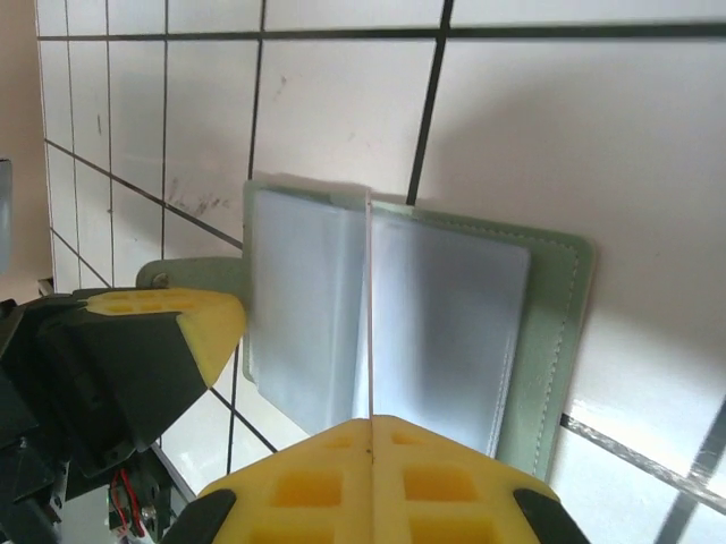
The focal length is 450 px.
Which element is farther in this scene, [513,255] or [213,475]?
[213,475]

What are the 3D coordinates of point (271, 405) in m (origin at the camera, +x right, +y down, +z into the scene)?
(-0.048, 0.067, 0.234)

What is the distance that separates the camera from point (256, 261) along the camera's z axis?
0.222m

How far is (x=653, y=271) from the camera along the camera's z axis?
0.106 m

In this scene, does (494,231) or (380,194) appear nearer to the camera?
(494,231)

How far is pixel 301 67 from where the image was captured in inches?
7.24

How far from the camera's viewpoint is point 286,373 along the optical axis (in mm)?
207

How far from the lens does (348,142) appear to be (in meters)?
0.171

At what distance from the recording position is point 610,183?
11.0 cm

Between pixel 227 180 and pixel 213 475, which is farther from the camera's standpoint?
pixel 213 475

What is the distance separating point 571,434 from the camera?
12.5 centimetres

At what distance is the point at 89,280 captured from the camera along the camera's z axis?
0.435m

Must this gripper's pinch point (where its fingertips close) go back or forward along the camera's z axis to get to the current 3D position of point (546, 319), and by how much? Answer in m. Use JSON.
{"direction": "forward", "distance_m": 0.033}

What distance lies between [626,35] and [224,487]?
0.126 m

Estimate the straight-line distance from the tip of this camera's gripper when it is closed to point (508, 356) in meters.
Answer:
0.060

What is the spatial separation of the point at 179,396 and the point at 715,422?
17.4 cm

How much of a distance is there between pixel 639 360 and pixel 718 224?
0.119ft

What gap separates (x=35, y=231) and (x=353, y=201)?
0.558 meters

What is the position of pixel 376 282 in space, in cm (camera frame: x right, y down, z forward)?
(0.5, 0.2, 16.5)

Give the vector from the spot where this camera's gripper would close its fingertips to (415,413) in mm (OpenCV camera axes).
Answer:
(17, 15, 68)

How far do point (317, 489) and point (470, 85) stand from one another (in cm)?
11.7

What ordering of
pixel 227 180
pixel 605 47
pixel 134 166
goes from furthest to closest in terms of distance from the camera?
pixel 134 166
pixel 227 180
pixel 605 47

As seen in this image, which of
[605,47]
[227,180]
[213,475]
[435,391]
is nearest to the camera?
[605,47]

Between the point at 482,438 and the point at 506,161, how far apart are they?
0.087 meters

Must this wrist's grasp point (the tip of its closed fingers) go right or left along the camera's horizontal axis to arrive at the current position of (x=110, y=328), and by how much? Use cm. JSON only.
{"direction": "left", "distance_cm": 9.4}

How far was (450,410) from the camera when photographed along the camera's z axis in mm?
151

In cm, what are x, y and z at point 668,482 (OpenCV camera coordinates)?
(7.6, 5.1, 11.0)
